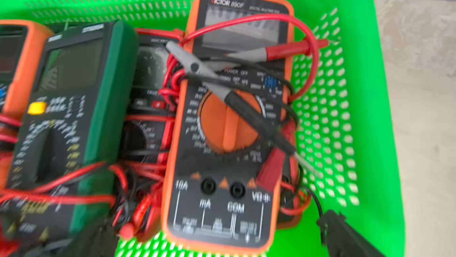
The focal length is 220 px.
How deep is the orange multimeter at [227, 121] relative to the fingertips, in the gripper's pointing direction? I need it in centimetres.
6.4 centimetres
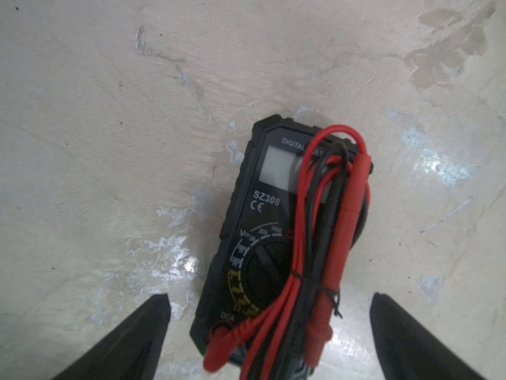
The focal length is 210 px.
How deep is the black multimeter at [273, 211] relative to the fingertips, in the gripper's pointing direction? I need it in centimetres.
2.8 centimetres
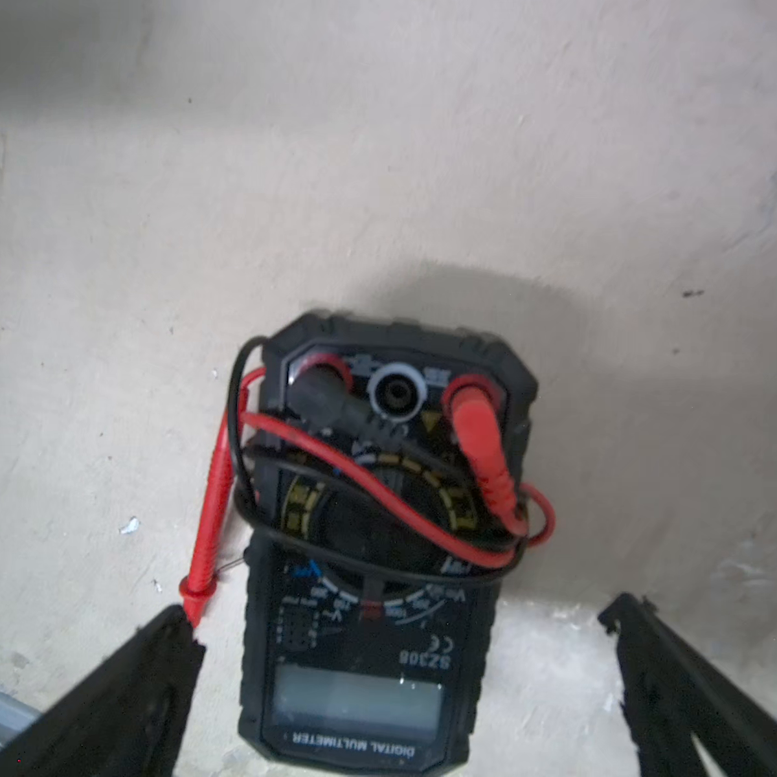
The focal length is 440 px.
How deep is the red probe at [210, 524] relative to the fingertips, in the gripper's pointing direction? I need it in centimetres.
5.1 centimetres
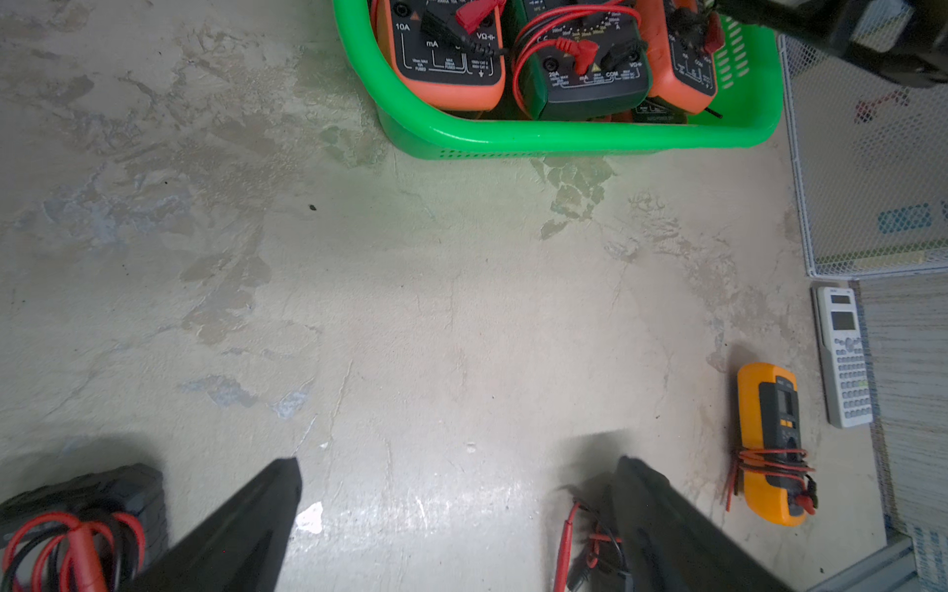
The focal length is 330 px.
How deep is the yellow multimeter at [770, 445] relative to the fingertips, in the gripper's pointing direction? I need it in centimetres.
15.6 centimetres
